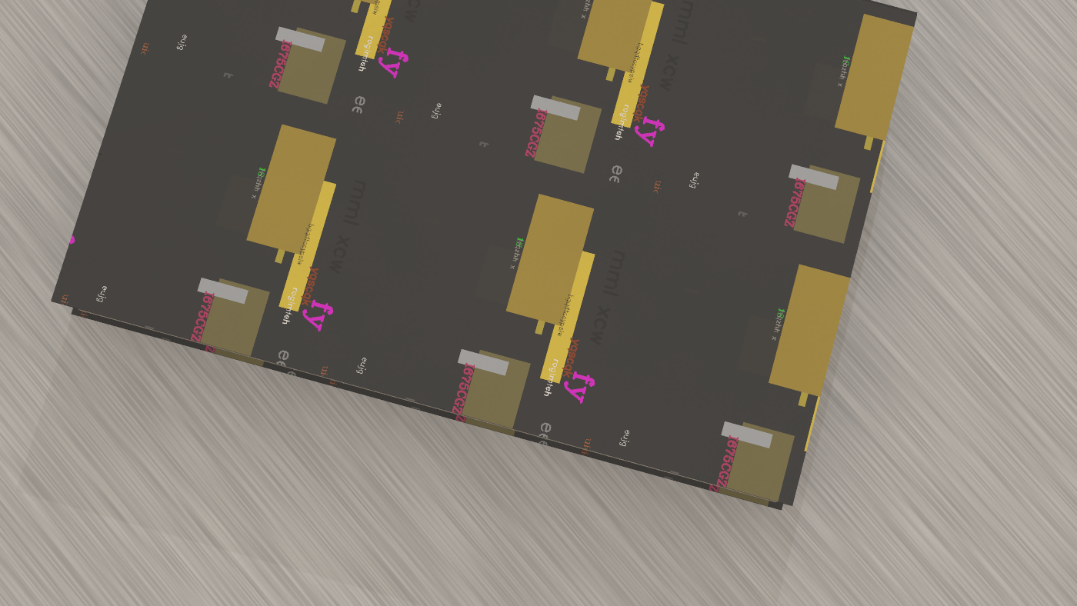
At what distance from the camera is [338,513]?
488mm

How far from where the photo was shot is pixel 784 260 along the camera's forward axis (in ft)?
1.56

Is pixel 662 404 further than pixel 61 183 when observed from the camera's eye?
No

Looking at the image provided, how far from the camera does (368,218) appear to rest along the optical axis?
1.568 ft

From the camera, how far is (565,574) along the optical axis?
0.48m

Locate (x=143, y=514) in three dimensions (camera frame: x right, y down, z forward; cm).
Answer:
(-10.3, 5.5, 48.8)

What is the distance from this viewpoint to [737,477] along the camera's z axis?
467 mm

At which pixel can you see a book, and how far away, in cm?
(507, 210), 47.8 cm

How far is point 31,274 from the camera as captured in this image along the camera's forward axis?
19.60 inches

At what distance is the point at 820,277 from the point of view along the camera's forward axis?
476 millimetres

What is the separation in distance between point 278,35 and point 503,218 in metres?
0.08

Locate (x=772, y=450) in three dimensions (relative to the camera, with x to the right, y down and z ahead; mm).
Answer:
(58, 37, 469)

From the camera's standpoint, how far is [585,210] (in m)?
0.48

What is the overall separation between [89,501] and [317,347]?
2.95 inches

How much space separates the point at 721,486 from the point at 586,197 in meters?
0.08

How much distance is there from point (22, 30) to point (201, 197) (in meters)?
0.08
